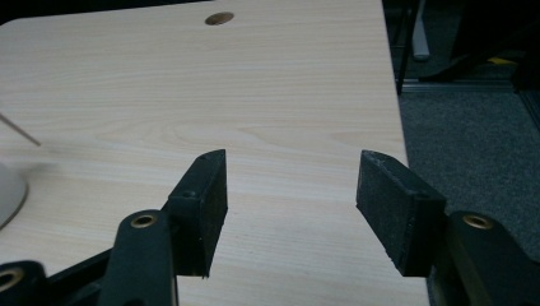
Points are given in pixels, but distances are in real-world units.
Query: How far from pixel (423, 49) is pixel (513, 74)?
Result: ~43.3 centimeters
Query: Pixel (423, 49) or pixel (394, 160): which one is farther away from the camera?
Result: Pixel (423, 49).
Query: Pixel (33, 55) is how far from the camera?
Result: About 46.0 centimeters.
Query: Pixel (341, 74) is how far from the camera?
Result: The depth is 29.8 centimeters.
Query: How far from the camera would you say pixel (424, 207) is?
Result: About 6.9 centimeters from the camera.
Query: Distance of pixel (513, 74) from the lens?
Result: Maybe 128.4 centimeters.
